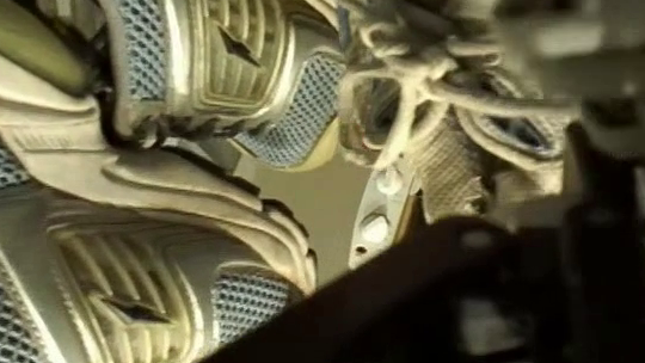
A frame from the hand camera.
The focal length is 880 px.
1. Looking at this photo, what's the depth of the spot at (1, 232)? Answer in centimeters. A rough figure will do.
Approximately 24 centimeters.
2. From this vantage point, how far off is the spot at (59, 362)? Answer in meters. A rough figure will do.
Approximately 0.26 meters.
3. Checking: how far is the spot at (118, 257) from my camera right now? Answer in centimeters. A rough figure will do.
29 centimeters, roughly.
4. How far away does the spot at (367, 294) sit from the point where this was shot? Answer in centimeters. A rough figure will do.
I'd estimate 11 centimeters.
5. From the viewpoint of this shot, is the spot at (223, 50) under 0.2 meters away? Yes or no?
no
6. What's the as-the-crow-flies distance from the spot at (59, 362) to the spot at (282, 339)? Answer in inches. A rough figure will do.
Close to 7 inches.
